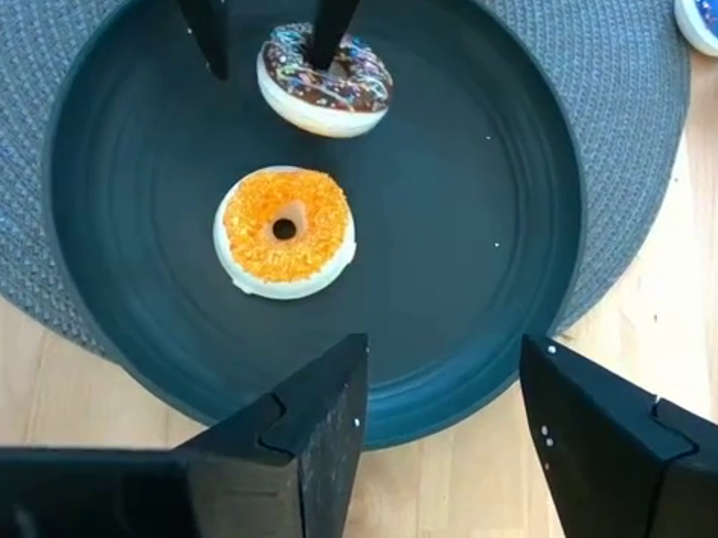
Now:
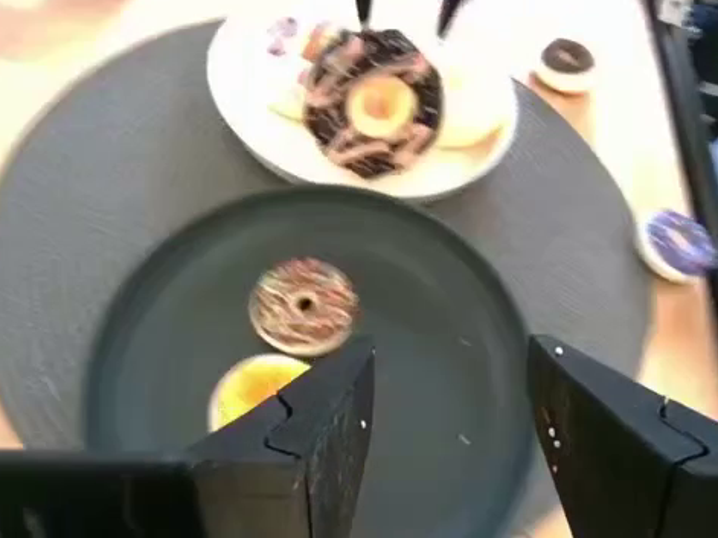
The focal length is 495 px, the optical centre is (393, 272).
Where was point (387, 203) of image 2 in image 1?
out of view
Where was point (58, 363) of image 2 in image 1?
[12, 198]
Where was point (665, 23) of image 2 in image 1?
out of view
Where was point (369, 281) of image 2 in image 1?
hidden
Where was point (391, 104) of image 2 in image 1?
out of view
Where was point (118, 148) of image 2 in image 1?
out of view
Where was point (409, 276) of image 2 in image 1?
[418, 63]
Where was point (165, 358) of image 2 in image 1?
[143, 181]
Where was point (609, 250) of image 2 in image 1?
[641, 21]
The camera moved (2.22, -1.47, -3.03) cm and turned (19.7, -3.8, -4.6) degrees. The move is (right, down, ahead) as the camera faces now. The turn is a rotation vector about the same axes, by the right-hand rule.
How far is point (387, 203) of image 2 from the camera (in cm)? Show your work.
Match in image 1: out of view, so can't triangulate
Depth ≈ 26.6 cm
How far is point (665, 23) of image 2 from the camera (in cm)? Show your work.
Match in image 1: out of view, so can't triangulate
Depth ≈ 47.7 cm
